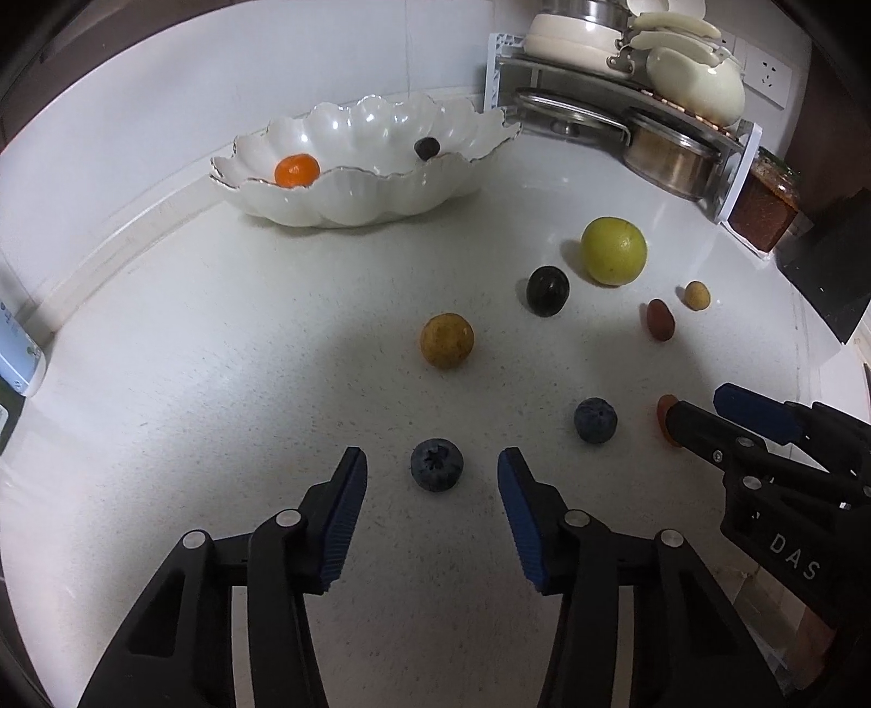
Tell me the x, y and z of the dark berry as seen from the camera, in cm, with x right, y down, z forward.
-0.6, -23.3, 29.6
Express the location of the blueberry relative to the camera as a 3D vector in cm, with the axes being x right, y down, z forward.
0.2, 3.8, 13.2
